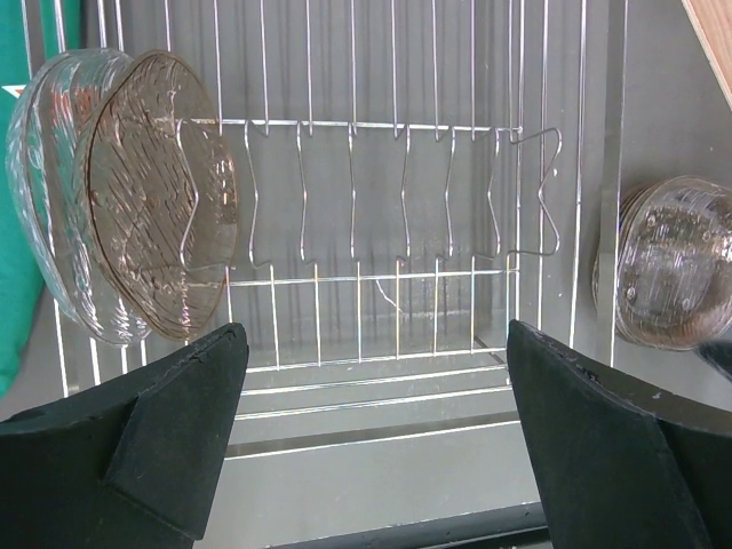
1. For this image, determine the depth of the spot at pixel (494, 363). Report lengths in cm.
I'd say 38.7 centimetres.
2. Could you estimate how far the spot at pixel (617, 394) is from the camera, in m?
Approximately 0.085 metres.
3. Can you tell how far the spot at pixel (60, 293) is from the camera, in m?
0.198 metres.
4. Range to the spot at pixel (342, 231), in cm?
Looks like 34.4 centimetres.
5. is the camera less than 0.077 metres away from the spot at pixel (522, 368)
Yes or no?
no
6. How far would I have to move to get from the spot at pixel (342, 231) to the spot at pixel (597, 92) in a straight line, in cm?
About 25.3 centimetres, straight-line.
